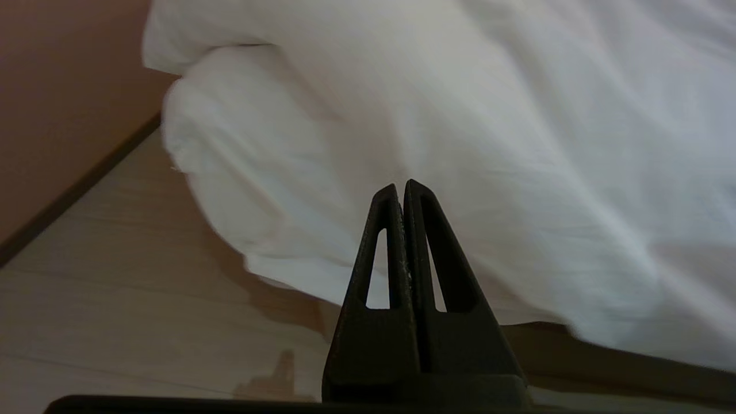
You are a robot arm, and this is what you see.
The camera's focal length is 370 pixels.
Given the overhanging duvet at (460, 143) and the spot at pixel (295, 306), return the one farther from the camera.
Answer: the spot at pixel (295, 306)
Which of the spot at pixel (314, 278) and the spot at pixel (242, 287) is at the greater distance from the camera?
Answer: the spot at pixel (242, 287)
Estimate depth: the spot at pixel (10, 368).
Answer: 0.777 m
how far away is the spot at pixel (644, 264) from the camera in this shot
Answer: 0.287 m
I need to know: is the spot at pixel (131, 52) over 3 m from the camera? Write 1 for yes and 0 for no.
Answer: 0
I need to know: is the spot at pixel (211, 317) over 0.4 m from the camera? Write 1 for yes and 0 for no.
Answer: 1
